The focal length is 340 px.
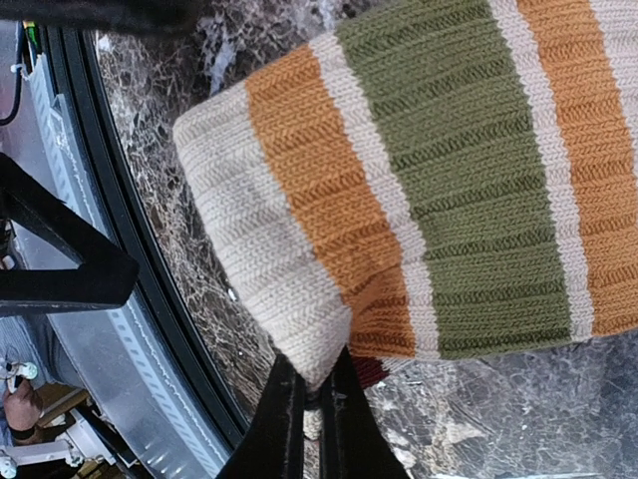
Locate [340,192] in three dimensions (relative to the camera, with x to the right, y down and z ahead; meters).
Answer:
(0.006, -0.010, 0.070)

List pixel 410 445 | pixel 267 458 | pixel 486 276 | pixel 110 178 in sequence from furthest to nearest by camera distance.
pixel 110 178 > pixel 410 445 > pixel 486 276 > pixel 267 458

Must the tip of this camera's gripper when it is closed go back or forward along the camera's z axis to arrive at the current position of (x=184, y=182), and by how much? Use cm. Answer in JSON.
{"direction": "forward", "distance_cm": 5.3}

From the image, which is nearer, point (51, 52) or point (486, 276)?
point (486, 276)

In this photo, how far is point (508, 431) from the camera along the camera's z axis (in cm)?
9.3

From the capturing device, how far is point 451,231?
0.069 meters

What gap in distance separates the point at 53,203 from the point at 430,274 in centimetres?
10.6

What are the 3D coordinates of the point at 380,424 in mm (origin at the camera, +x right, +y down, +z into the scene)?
(29, 75, 124)

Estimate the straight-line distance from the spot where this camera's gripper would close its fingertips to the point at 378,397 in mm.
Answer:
55

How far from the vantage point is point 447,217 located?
0.222 ft

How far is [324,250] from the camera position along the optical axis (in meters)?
0.072

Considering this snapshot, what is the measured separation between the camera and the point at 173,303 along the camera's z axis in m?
0.178

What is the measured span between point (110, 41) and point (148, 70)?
0.140 ft

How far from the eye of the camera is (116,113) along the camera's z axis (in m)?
0.147

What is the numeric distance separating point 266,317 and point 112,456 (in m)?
0.959

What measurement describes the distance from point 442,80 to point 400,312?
0.053m

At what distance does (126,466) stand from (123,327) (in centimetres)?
66.2

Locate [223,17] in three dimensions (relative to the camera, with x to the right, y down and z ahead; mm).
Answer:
(-29, -75, 96)

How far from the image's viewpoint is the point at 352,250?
0.073 metres

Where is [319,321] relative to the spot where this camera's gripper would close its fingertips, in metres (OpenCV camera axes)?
(0.001, -0.013, -0.010)

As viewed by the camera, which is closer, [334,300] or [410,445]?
[334,300]

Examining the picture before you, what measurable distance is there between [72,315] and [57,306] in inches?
14.13

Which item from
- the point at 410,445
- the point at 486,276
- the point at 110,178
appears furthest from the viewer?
the point at 110,178

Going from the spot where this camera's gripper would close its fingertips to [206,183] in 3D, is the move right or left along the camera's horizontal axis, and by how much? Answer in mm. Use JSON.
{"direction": "left", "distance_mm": 23}

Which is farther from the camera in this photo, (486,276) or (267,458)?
(486,276)

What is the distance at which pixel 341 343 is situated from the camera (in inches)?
2.86

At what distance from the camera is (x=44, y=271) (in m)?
0.068
